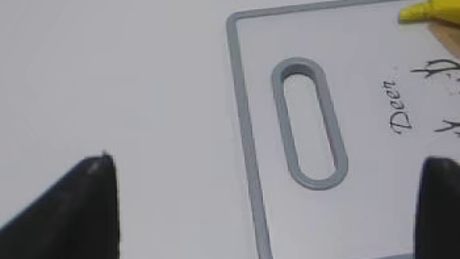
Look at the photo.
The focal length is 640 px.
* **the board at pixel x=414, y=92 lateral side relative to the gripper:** Right
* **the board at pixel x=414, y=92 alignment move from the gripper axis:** 11.2 cm right, 13.2 cm down
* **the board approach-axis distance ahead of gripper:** 32.8 cm
